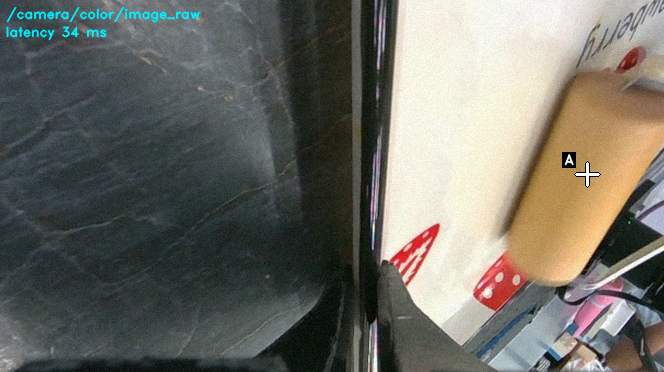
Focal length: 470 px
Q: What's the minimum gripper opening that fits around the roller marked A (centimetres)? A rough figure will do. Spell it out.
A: four centimetres
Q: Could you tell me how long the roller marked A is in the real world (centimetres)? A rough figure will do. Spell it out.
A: ten centimetres
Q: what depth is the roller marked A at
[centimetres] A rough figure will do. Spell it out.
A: nineteen centimetres
